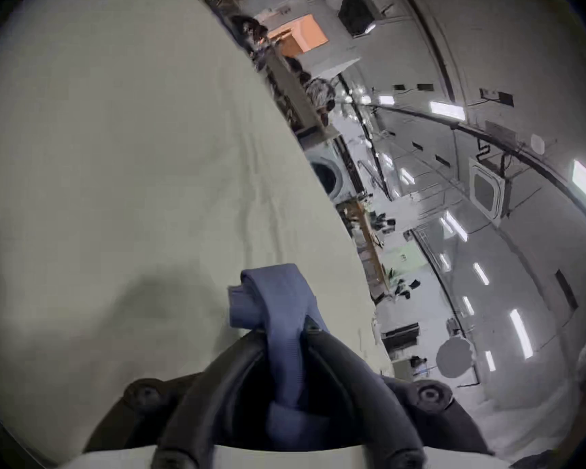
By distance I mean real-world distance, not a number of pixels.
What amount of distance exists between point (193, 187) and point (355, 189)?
1692mm

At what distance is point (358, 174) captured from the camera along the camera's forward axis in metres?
1.618

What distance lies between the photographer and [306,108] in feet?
4.486

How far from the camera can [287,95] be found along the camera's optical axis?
1319 mm

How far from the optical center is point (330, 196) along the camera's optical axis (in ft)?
5.820

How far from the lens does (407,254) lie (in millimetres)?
5225

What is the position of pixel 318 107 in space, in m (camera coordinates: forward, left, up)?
(1.451, -0.233, 1.108)

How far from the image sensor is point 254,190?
346 millimetres

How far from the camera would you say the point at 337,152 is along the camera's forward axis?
4.902ft

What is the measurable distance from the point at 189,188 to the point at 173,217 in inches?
1.81

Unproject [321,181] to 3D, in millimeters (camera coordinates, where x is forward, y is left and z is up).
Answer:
(1688, -254, 480)

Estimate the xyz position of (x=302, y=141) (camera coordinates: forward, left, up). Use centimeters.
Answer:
(164.9, -9.0, 85.7)

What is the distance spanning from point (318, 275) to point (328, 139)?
4.326 feet

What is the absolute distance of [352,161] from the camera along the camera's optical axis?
1.543 m

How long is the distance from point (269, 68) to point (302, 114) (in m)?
0.485

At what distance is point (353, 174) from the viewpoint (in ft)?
5.297
